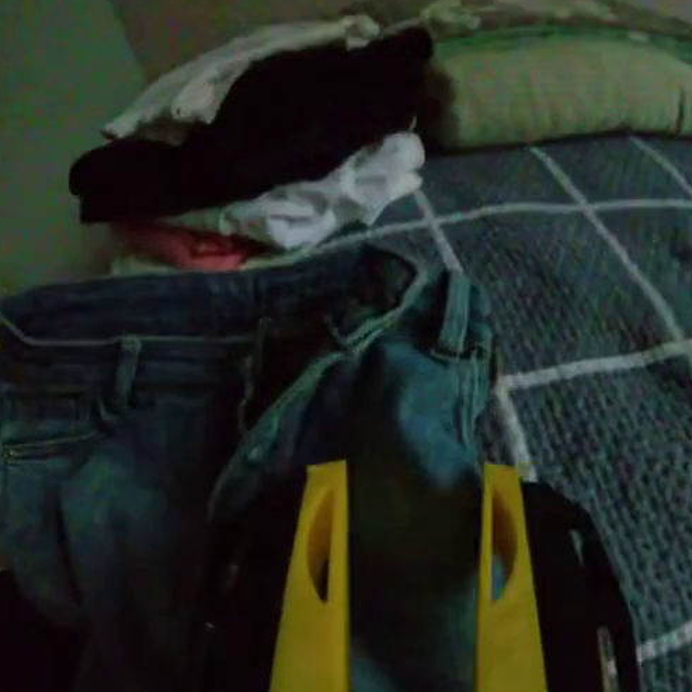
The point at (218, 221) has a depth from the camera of 37.3 centimetres.
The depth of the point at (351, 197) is 38.4 centimetres.
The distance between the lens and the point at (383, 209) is 40.0 centimetres.
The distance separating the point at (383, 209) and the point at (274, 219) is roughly 10.8 centimetres.
